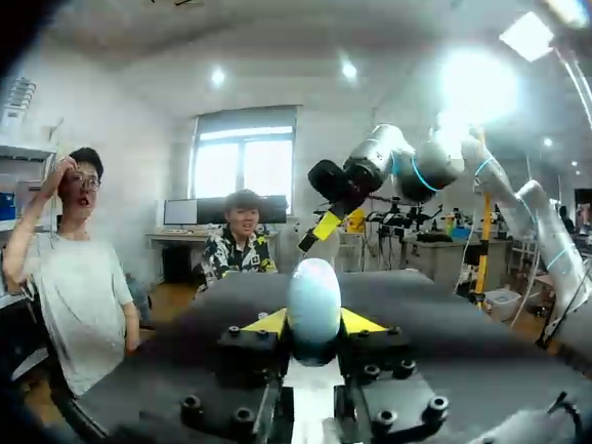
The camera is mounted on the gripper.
Q: Compare the depth of point x=196, y=243 and the case at pixel x=314, y=305; which is closer to the camera? Answer in JSON.
A: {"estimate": "case at pixel x=314, y=305"}
Q: What distance is there between the case at pixel x=314, y=305 and point x=196, y=282? Measure in metres. Answer in JSON.
A: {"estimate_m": 2.9}
Q: Which has the larger depth value, point x=152, y=144 or point x=471, y=359? Answer in JSON.
A: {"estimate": "point x=152, y=144"}
Q: Which one is farther, camera-wise: point x=399, y=285 or point x=184, y=119? Answer in JSON.
A: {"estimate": "point x=184, y=119"}
